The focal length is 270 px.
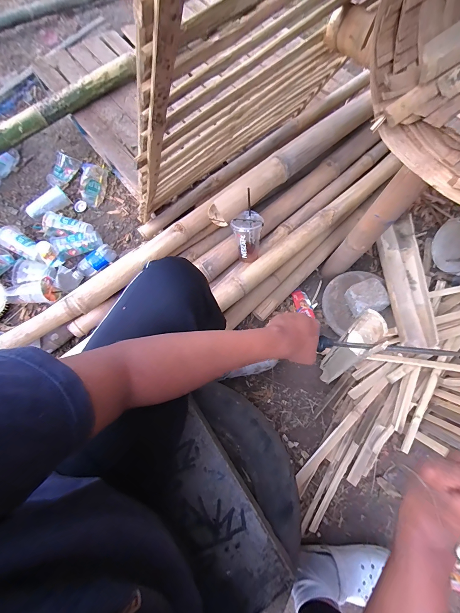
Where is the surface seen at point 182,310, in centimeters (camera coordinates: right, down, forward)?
(-7.3, 0.7, 41.7)

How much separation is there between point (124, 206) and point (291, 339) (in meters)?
0.951

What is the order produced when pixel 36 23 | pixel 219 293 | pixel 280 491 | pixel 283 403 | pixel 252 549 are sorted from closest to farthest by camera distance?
pixel 252 549
pixel 280 491
pixel 219 293
pixel 283 403
pixel 36 23

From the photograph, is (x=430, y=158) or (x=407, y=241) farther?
(x=407, y=241)

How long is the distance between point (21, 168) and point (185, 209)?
0.712m

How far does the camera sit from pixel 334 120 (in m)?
0.858

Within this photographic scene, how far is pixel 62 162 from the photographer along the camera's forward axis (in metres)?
1.093

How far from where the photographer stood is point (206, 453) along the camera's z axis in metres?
0.552

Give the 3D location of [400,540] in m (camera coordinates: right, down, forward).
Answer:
(0.173, 0.238, 0.276)

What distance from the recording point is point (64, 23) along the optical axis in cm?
152.5

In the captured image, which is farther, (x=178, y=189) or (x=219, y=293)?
(x=178, y=189)

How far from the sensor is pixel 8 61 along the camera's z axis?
4.692ft

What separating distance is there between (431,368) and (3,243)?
4.751 feet

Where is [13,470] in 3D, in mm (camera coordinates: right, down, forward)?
(-152, 116, 191)

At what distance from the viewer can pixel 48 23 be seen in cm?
148.4

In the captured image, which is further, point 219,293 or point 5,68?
point 5,68

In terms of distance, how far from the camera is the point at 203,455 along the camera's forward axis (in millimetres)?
550

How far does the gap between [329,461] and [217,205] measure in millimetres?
807

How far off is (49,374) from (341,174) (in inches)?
40.20

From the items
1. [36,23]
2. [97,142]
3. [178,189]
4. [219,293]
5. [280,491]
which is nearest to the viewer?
[280,491]

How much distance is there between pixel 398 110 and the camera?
333mm

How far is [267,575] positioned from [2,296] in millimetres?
1023

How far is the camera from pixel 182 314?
416mm
